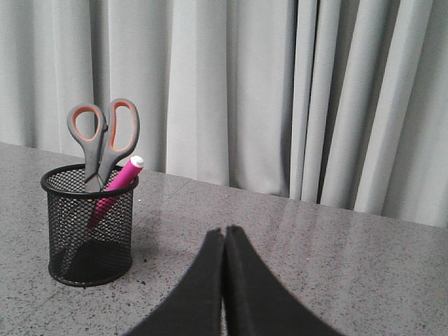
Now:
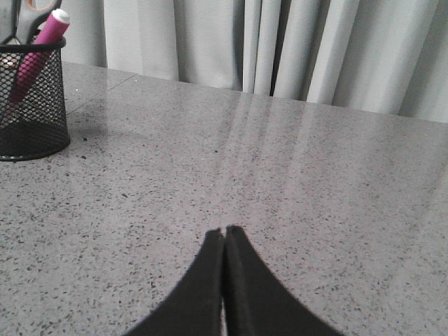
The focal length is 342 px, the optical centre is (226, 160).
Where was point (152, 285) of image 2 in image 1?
out of view
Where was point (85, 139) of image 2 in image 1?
[145, 260]
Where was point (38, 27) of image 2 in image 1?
[117, 163]
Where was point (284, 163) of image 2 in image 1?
[334, 293]
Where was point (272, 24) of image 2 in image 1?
[318, 139]
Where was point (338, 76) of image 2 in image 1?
[386, 186]
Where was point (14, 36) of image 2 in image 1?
[96, 173]
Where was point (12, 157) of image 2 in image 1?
[83, 283]
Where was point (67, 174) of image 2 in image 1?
[129, 304]
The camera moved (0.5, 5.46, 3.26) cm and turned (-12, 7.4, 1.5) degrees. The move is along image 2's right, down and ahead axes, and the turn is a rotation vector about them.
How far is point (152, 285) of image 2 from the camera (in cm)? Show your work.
In image 1: out of view, so can't triangulate
Estimated depth ~ 19.8 cm
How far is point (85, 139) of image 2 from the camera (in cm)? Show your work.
In image 1: (145, 260)
Lens distortion: small
Corrected for the turn = (145, 260) rotated by (12, -7.4, -1.5) degrees = (102, 191)
Parallax in y = 191 - 139 = 52 px
Pixels from centre = 191 - 160 = 31 px
Depth = (focal length * move down - pixels from centre * move ahead) / parallax = (342 * 5.46 - 31 * 3.26) / 52 = (1867.32 - 101.06) / 52 = 1766.26 / 52 = 34.0 cm
